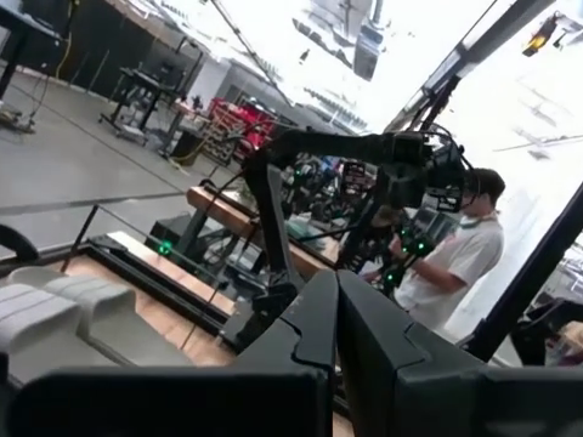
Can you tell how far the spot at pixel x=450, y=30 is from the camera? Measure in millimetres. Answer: 3820
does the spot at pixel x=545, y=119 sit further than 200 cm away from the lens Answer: Yes
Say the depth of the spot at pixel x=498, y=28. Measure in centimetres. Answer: 226.1
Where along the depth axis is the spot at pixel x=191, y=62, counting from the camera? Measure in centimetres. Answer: 518.2
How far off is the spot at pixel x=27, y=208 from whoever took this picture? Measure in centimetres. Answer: 257.1
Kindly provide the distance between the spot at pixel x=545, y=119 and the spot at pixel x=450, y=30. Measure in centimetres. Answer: 134.1
